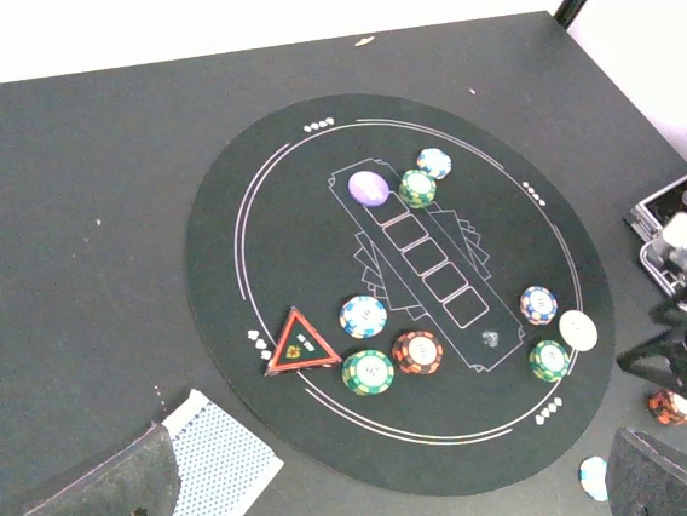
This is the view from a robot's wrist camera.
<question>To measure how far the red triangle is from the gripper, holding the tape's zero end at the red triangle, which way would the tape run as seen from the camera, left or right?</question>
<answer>right</answer>
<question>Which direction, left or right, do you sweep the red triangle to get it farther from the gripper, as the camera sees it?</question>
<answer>left</answer>
